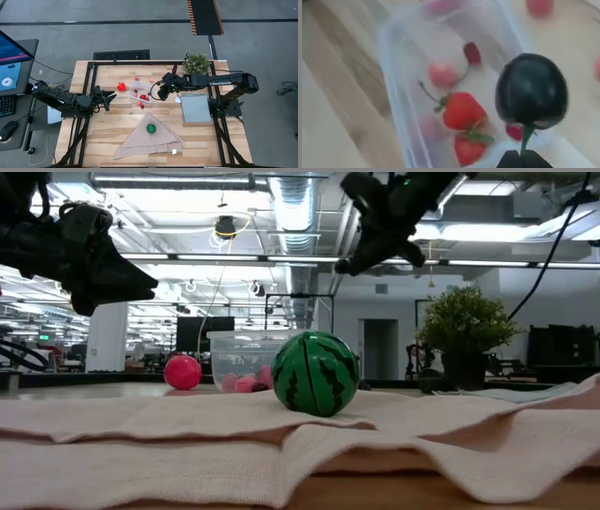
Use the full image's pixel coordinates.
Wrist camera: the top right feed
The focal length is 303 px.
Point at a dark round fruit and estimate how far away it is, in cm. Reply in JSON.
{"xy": [531, 90], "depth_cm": 9.7}
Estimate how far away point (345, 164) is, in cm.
33.9
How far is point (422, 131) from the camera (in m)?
0.332
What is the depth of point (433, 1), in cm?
28.6
